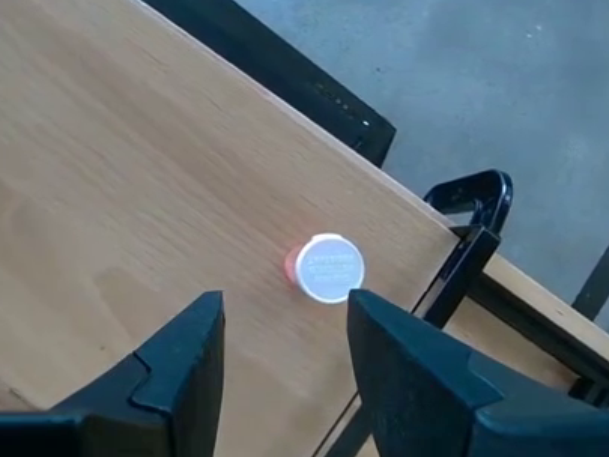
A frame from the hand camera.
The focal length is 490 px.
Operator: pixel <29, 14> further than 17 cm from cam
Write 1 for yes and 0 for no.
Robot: 1
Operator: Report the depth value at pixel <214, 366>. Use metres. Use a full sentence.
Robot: In this image, the depth of pixel <214, 366> is roughly 0.085 m.
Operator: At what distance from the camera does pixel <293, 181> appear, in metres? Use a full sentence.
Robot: Relative to the camera, pixel <293, 181> sits at a depth of 0.255 m.
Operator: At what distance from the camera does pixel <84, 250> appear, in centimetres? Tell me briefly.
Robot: From the lens, pixel <84, 250> is about 23.4 cm away.
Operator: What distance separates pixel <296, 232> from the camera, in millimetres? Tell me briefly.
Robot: From the lens, pixel <296, 232> is about 254 mm away.
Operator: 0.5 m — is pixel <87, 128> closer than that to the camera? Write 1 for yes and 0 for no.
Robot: 1
